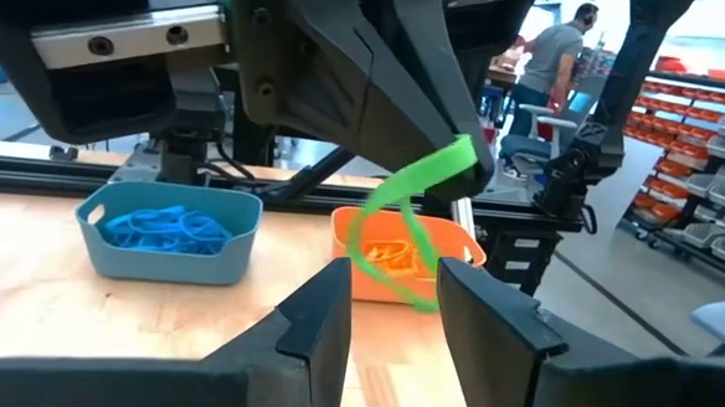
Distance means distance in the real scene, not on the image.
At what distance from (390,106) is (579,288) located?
2448 millimetres

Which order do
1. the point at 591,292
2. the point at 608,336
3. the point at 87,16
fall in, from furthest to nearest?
the point at 591,292 → the point at 608,336 → the point at 87,16

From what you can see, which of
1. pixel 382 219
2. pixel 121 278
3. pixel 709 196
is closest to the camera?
pixel 121 278

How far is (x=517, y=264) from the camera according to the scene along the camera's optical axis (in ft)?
2.217

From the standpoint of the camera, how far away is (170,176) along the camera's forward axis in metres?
0.510

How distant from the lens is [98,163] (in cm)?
56.1

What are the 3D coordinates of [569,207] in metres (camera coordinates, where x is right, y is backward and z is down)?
(0.343, -0.669, 0.007)

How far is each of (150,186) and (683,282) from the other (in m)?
3.100

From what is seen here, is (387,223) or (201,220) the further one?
(387,223)

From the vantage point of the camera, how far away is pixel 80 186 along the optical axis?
486 millimetres

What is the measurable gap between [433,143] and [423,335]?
30.3 cm

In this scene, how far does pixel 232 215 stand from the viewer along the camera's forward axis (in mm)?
435

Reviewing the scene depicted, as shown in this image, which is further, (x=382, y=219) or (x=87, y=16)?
(x=382, y=219)

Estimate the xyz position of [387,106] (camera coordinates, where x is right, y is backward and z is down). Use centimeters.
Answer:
(0.6, -10.2, -2.5)

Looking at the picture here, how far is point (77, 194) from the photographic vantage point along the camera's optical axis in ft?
1.584

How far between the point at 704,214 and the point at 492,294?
3506 mm

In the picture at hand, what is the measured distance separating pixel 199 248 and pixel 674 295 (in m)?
2.784

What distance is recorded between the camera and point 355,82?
0.346 feet

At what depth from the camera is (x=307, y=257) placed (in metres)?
0.456

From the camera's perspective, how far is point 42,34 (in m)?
0.105

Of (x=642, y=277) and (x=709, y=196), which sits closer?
(x=642, y=277)

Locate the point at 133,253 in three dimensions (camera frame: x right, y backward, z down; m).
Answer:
(-0.199, -0.344, 0.044)

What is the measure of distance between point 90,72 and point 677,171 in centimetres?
360.1
